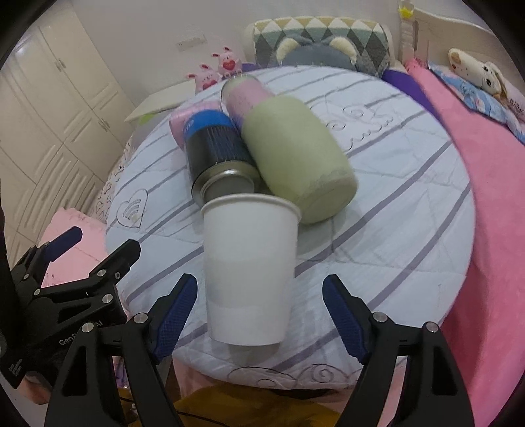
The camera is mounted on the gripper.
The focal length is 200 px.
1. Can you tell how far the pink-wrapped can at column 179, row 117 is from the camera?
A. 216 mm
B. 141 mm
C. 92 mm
A
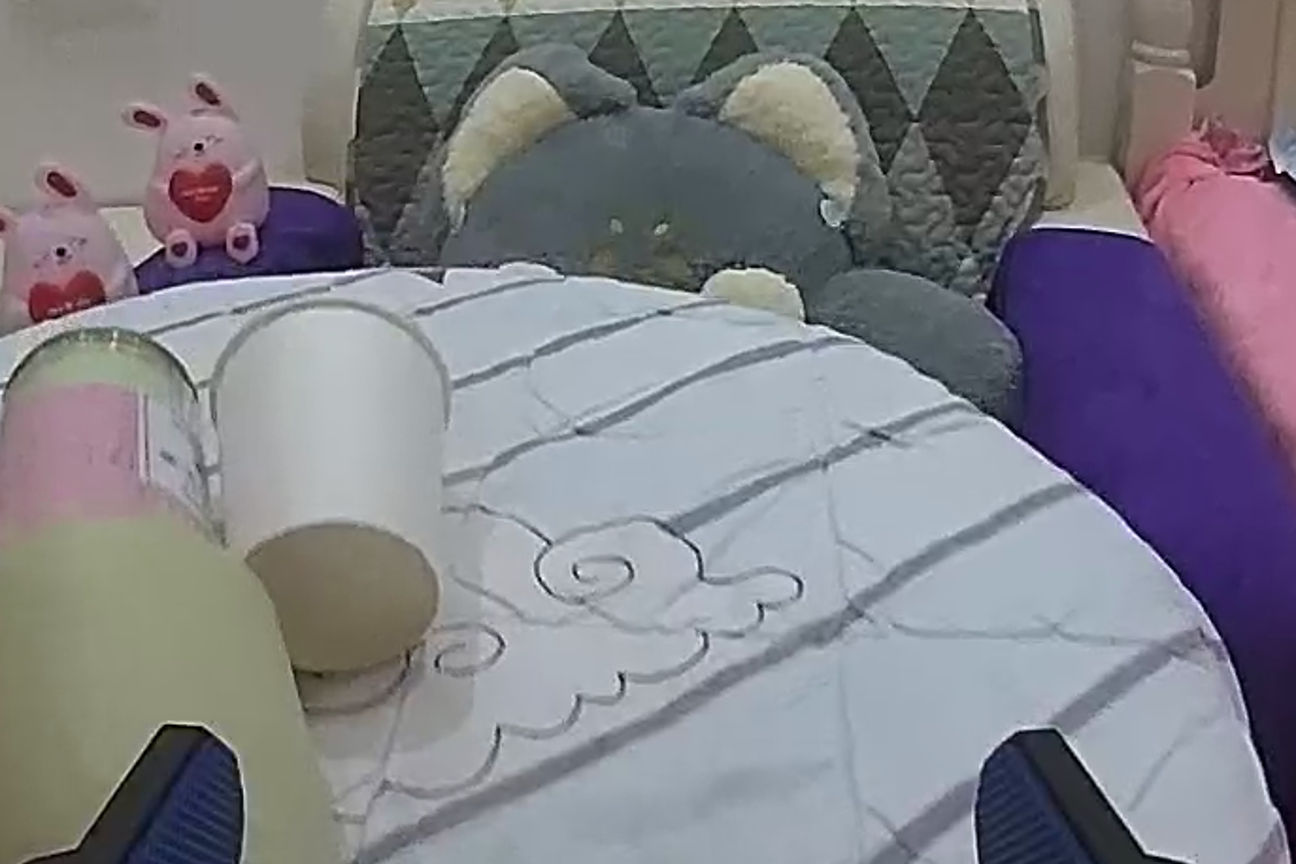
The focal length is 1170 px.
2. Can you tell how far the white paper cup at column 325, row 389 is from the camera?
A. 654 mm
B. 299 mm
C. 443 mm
B
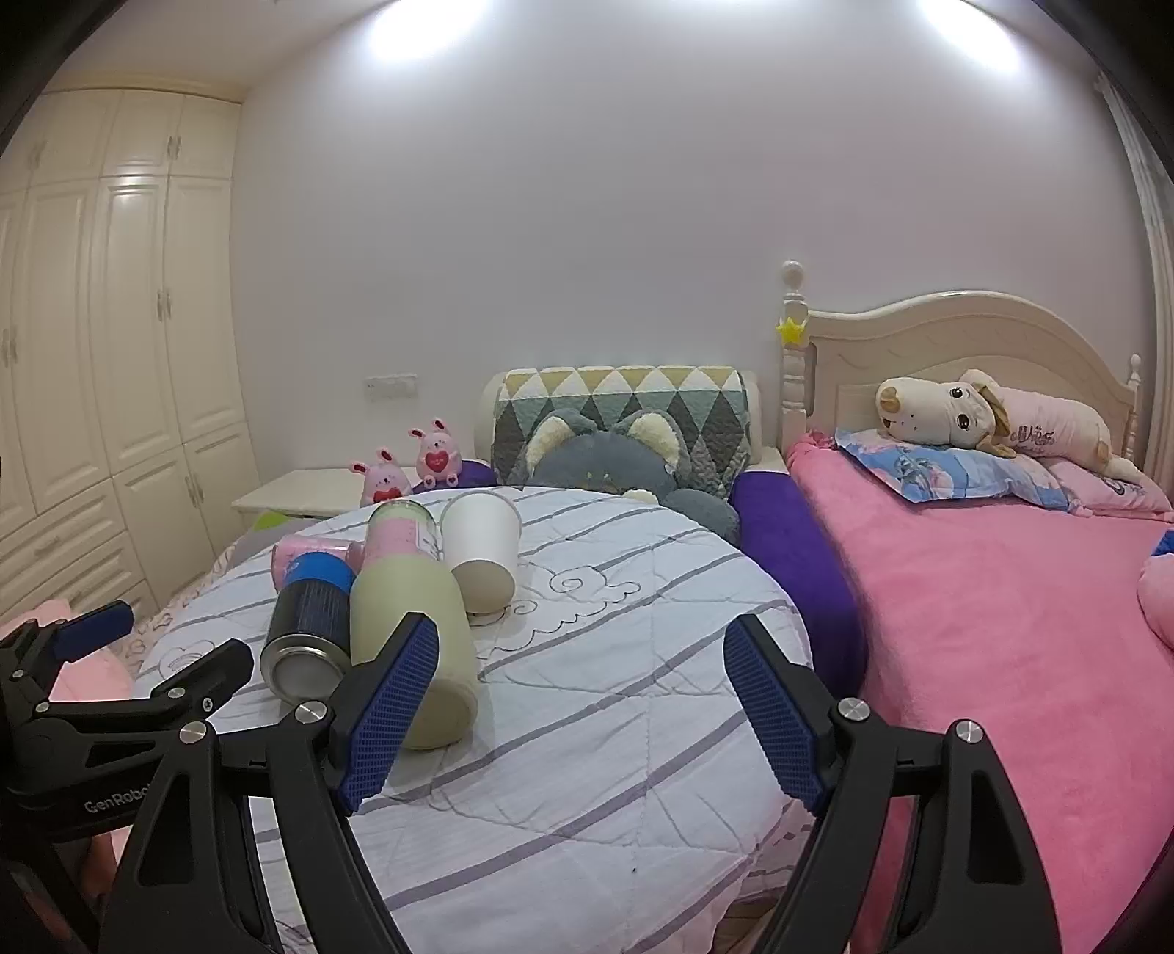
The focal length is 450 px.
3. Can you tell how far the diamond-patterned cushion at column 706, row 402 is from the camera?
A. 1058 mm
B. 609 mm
A
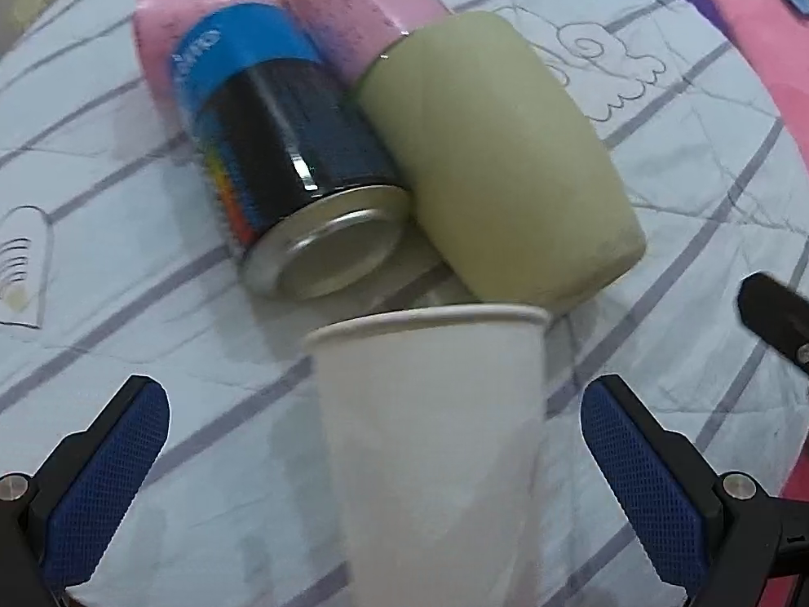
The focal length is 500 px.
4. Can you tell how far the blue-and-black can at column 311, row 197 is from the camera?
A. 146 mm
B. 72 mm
A
